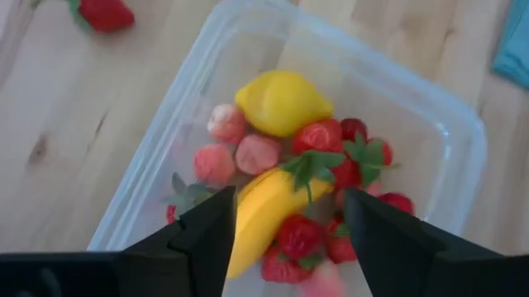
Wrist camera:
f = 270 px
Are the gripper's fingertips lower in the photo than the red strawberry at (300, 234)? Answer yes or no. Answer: no
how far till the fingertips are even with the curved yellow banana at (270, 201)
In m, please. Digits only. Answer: 0.045
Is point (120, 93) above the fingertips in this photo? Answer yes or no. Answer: yes
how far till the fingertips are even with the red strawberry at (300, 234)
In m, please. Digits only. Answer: 0.036
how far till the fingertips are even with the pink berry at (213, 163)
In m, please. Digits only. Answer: 0.058
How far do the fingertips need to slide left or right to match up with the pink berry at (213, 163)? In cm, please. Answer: 4.3 to the left
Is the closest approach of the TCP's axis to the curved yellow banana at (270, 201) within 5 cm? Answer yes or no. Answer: yes
